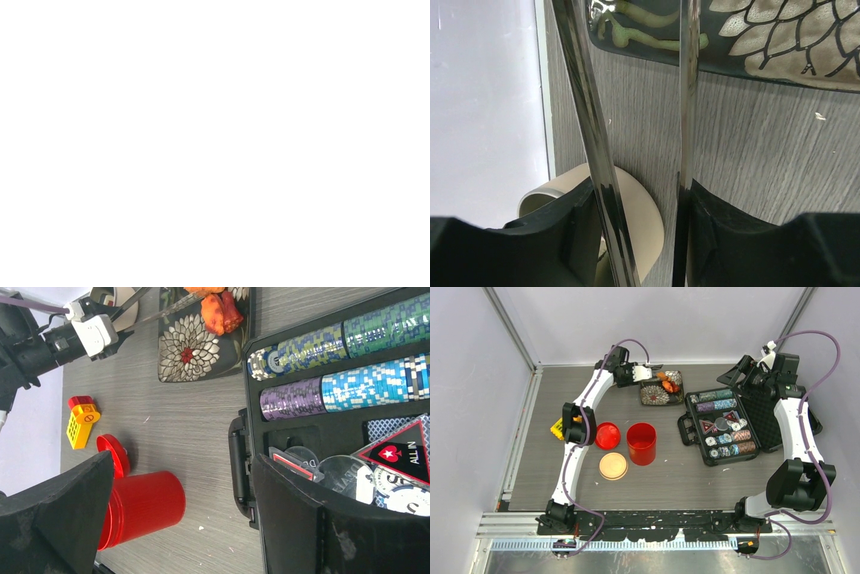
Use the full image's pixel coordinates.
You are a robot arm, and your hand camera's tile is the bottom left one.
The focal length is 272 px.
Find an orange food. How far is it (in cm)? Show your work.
Position in the image: (219, 311)
Edge pixels: (211, 294), (213, 333)
Size in pixels = √((213 − 211)² + (333 − 294)²) = 39 px
Physical size ≈ 6.2 cm
Depth = focal length × physical size / size in pixels = 272 × 6.2 / 39 = 43.2 cm
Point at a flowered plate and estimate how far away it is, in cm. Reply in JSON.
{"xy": [187, 355], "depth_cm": 48.0}
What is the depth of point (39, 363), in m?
0.422
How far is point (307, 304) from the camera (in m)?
0.349
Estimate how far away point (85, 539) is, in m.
0.108
